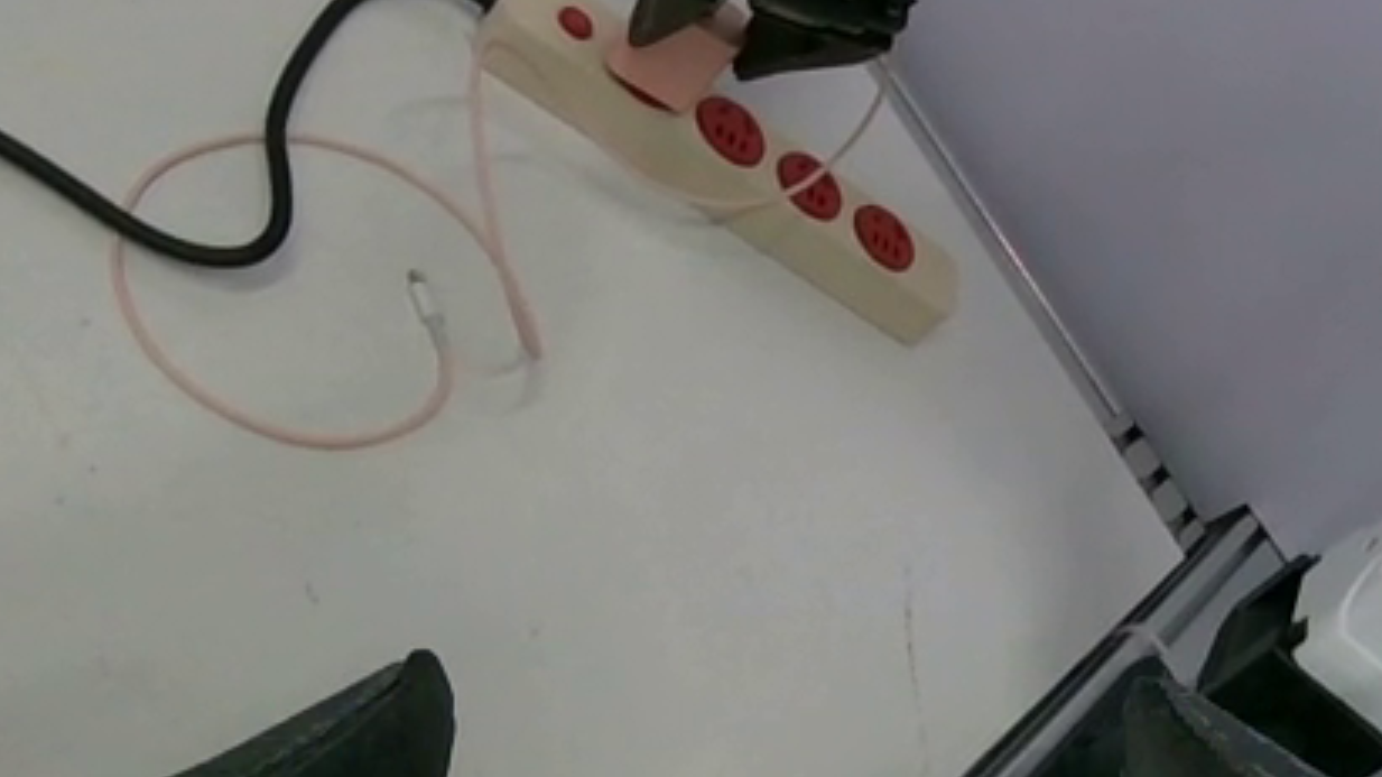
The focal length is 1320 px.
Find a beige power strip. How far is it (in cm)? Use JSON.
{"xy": [546, 31], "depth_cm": 53.6}
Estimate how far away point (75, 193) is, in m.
0.399
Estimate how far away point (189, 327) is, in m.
0.409
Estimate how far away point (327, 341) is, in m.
0.440
